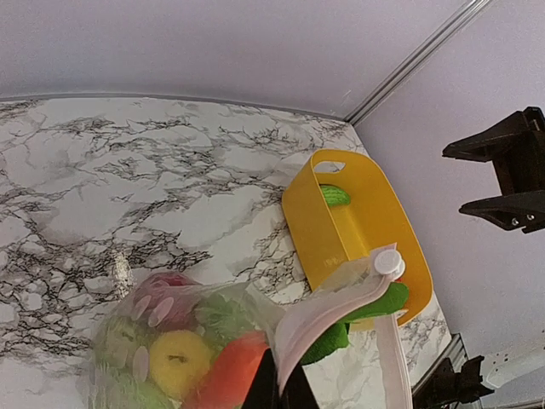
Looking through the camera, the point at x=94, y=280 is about 30 cm away.
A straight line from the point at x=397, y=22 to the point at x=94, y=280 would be 78 cm long.
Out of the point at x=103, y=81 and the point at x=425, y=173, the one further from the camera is the point at x=425, y=173.
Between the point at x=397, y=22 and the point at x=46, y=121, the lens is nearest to the point at x=46, y=121.
